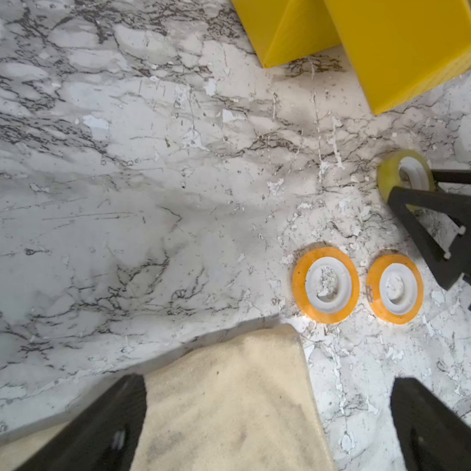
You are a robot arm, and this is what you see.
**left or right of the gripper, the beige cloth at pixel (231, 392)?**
left

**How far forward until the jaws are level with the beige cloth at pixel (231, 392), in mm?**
56 mm

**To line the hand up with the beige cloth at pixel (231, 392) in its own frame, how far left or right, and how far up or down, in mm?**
23 mm to the left, 81 mm down

